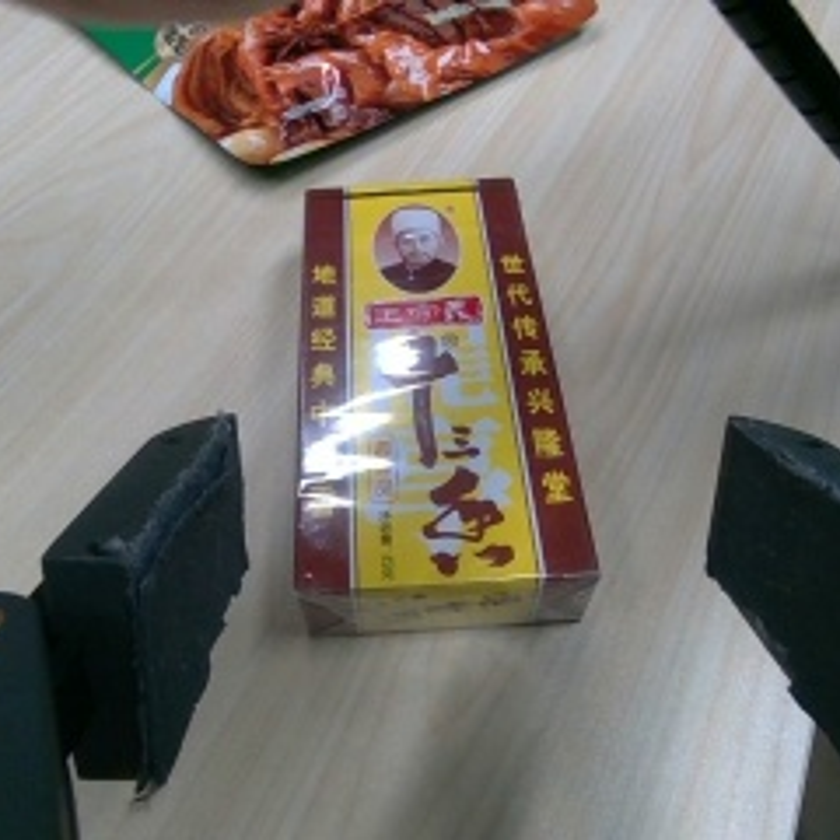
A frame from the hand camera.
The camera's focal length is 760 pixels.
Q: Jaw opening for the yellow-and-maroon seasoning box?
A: 2.2 inches.
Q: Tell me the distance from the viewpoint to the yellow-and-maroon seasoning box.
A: 6.0 inches.
